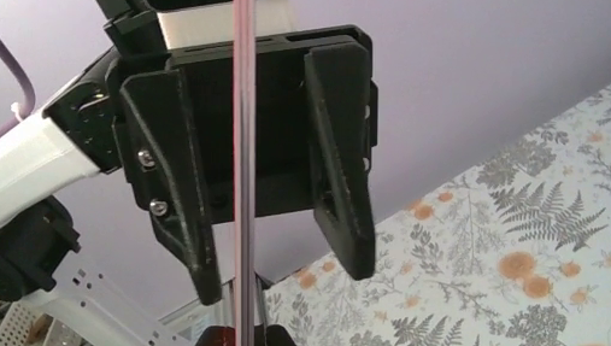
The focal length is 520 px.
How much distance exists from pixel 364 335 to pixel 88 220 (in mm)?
463

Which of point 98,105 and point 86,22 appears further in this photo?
point 86,22

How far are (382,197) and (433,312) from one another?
0.265 m

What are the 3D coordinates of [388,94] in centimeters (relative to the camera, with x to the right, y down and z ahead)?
(12.2, -11.8, 79.9)

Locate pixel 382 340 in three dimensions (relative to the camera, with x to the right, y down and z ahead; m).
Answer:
(0.094, 0.208, 0.662)

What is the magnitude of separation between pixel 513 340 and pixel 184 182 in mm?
533

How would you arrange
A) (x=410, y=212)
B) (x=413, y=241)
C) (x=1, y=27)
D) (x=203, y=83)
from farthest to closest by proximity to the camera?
(x=410, y=212), (x=413, y=241), (x=1, y=27), (x=203, y=83)

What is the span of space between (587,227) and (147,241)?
62.5 centimetres

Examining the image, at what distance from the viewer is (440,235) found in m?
0.745

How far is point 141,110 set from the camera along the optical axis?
0.158 metres

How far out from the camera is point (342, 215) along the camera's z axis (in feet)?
0.458

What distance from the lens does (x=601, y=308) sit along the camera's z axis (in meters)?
0.560

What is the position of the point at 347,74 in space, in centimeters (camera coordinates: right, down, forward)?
(1.3, -3.2, 16.9)

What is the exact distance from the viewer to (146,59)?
18.8 centimetres

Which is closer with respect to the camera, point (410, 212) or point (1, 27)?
point (1, 27)

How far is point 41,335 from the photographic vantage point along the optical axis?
3.424ft

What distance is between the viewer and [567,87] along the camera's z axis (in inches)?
33.40

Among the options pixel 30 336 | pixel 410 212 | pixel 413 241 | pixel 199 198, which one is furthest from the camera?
pixel 30 336

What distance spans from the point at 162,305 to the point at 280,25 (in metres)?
0.813

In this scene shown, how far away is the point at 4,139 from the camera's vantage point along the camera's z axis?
0.347m

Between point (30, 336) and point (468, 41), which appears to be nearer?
point (468, 41)

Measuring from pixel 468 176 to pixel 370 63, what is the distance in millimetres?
672

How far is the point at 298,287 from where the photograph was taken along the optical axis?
81.5cm
